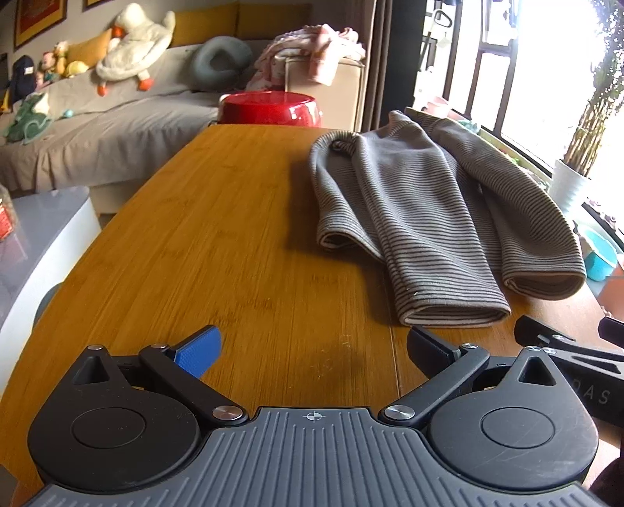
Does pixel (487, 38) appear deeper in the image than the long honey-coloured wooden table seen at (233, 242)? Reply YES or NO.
YES
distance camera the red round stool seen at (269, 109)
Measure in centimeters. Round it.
54 cm
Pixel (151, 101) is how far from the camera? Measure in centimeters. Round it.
107 cm
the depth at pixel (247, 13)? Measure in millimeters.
1126 mm
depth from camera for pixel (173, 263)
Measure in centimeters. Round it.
21 cm
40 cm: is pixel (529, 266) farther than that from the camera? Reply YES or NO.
NO
